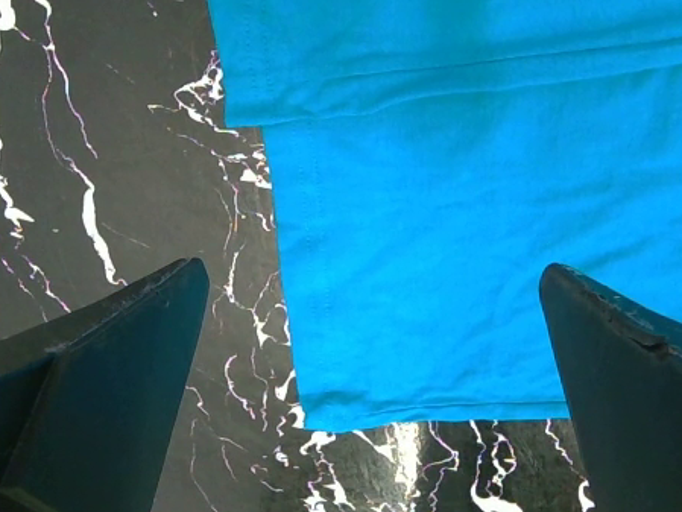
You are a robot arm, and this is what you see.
The fabric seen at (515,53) is positioned to the gripper's right.
The remaining forward travel before the fingers are even with the fabric is 10.1cm.
